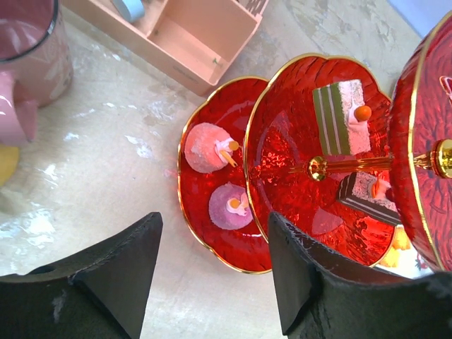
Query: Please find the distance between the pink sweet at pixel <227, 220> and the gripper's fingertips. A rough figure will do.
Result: Approximately 0.17 m
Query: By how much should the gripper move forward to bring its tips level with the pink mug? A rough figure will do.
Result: Approximately 0.10 m
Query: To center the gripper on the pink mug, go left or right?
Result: Left
